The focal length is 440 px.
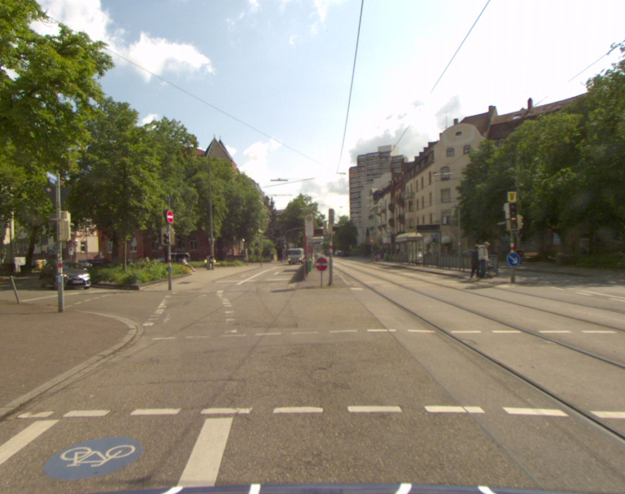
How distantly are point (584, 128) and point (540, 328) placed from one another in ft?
84.5

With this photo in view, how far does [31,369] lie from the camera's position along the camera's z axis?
6.34 m

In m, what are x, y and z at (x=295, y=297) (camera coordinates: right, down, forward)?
(-0.72, 1.81, 15.73)

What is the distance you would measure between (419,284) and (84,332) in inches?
595

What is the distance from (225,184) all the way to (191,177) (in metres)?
6.93

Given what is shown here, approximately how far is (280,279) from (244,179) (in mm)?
41430

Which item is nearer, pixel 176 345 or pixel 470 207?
pixel 176 345

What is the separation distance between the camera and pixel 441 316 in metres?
11.0

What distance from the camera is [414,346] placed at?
7.61 metres

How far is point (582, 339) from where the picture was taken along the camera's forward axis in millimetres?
8374

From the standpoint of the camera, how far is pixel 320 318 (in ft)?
35.3

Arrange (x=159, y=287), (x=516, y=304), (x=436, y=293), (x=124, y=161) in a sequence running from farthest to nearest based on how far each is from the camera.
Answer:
(x=124, y=161)
(x=159, y=287)
(x=436, y=293)
(x=516, y=304)

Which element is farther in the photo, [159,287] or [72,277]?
[159,287]

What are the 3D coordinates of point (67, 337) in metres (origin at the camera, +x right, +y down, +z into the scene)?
(-5.31, 1.94, 8.88)

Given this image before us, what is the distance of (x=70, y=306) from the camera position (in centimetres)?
1497

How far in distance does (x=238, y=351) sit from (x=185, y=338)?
1.82m

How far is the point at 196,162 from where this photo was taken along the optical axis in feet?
159

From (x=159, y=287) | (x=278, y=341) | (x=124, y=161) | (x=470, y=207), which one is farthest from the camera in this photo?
(x=470, y=207)

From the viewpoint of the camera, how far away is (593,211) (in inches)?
1306

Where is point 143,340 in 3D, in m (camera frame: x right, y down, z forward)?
(-3.64, 1.98, 8.99)

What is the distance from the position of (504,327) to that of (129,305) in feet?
38.4

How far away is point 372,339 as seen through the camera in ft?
26.8

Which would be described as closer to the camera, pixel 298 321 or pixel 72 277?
pixel 298 321
